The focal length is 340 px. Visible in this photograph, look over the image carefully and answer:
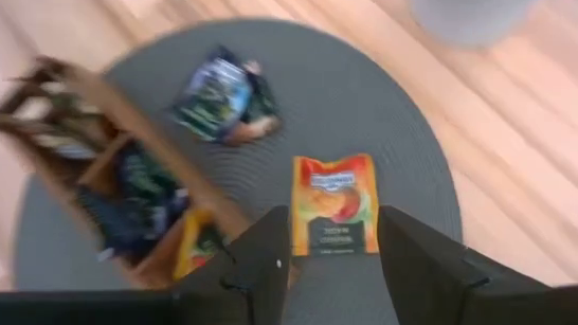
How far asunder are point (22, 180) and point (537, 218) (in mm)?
432

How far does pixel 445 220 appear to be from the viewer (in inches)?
9.81

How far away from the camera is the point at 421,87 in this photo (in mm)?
271

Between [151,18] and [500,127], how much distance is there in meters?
0.319

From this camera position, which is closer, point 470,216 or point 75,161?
point 470,216

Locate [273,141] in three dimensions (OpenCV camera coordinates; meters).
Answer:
(-0.012, -0.017, 0.283)

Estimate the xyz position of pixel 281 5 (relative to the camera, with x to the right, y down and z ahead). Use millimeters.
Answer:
(-7, -140, 305)

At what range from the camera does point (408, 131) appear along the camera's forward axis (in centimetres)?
26.5

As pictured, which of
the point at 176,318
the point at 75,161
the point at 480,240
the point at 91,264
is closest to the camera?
the point at 176,318

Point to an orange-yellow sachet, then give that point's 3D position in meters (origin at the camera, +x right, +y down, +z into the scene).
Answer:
(333, 204), at (0.035, 0.032, 0.261)

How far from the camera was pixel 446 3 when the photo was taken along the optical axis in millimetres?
235

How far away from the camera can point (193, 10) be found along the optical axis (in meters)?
0.320

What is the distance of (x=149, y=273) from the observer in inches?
9.51

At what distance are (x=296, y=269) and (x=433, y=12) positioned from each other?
220mm

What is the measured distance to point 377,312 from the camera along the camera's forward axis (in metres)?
0.247

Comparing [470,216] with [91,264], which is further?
[91,264]

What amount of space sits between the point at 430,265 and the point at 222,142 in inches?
9.12

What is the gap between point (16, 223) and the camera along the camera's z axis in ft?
1.027
